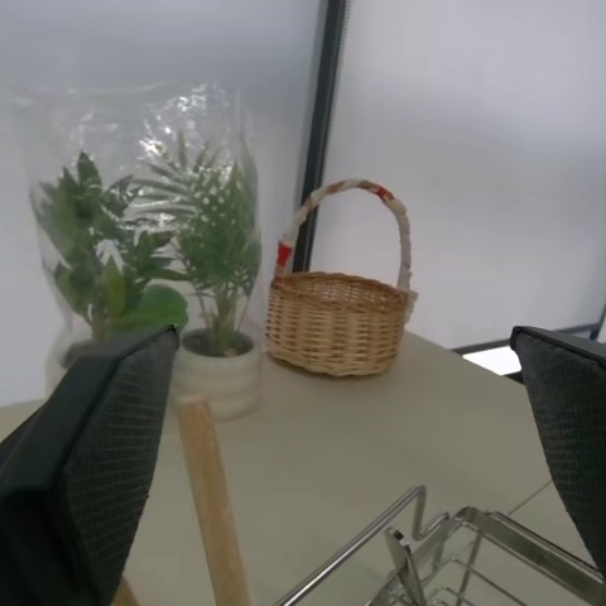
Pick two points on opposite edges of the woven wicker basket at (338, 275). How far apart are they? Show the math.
Physical size ≈ 19.3 cm
Opposite edges: (276, 263), (409, 290)
Size in pixels = √((409 - 276)² + (290 - 263)²) = 136 px
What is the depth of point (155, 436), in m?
0.091
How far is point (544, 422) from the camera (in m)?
0.092
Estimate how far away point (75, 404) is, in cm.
6.6
